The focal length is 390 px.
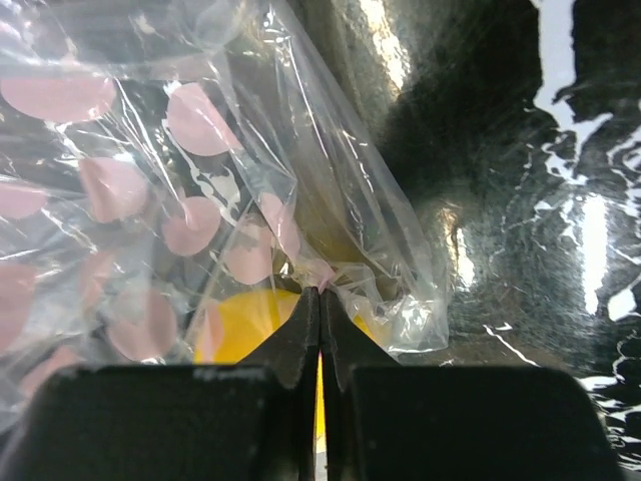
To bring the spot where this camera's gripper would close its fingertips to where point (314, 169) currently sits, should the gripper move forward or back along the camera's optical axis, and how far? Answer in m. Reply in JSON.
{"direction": "back", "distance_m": 0.028}

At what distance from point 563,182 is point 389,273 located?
6.6cm

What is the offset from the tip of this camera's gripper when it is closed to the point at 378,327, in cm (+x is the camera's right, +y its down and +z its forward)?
(2.4, 1.5, 1.3)

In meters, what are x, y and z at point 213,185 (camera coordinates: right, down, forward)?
(-0.039, -0.021, 0.140)

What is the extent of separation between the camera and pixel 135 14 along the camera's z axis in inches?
4.17

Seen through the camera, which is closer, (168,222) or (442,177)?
(442,177)

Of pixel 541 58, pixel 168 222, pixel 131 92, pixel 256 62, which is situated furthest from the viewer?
pixel 168 222

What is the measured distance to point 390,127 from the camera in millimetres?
103

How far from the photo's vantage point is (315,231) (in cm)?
14.0

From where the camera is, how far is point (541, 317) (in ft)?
0.445

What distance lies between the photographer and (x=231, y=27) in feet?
0.320

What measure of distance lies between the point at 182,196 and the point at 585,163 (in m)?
0.129

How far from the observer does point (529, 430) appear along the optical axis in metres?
0.030

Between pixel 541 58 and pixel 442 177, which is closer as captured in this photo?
pixel 541 58

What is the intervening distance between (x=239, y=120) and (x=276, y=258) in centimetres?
5.6

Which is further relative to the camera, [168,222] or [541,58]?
[168,222]

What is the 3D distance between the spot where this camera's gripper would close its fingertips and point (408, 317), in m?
0.040

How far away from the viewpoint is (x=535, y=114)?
0.085 meters

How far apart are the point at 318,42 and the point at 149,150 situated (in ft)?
0.263

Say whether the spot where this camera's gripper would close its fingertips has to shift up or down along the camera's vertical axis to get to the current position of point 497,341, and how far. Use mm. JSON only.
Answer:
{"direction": "down", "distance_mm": 20}

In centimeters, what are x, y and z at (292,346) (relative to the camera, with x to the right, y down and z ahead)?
(-0.7, 2.3, 8.9)

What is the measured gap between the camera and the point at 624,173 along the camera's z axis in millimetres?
87

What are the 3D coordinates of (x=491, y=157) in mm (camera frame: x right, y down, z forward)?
(42, -22, 97)

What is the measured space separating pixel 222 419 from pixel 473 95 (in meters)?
0.085

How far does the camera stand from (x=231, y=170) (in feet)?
0.433

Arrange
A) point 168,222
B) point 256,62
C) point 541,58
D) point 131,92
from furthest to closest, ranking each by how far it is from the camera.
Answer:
point 168,222, point 131,92, point 256,62, point 541,58
